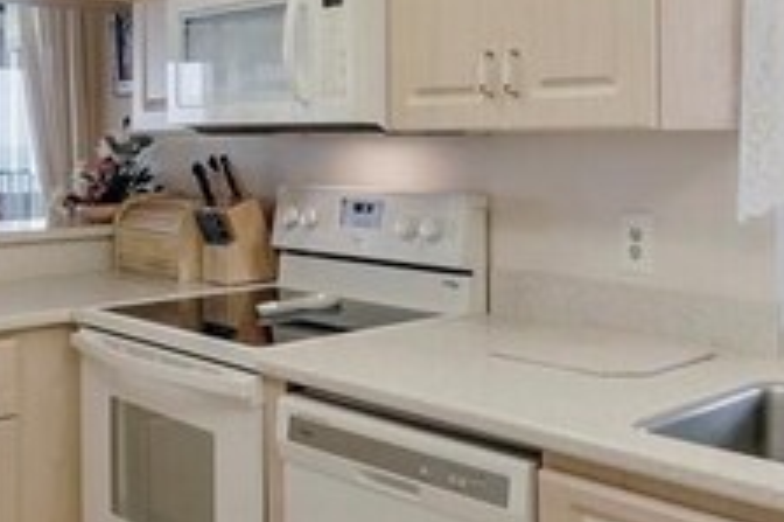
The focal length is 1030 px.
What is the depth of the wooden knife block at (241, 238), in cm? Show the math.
Edge pixels: (241, 199), (240, 285)
Actual size ≈ 24.3 cm
Size in the image = √((241 - 240)² + (285 - 199)²) = 86 px
Depth = focal length · actual size / size in the image = 1030 · 24.3 / 86 = 291.0 cm
